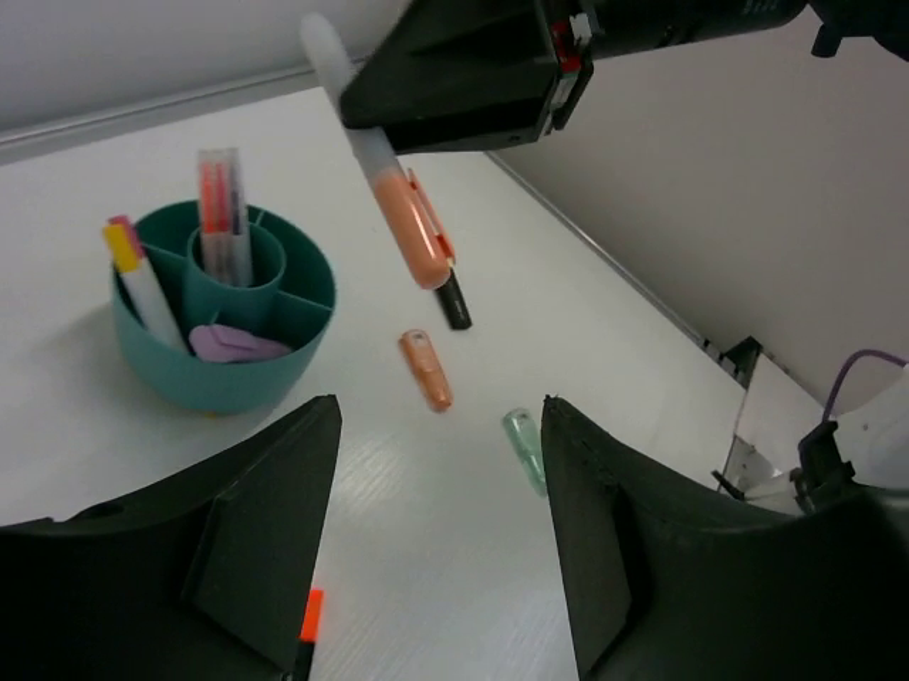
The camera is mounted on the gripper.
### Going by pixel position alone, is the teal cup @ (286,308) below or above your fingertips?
above

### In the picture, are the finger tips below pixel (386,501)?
no

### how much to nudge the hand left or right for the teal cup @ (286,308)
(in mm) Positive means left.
120

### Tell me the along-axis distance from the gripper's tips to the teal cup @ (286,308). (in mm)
202

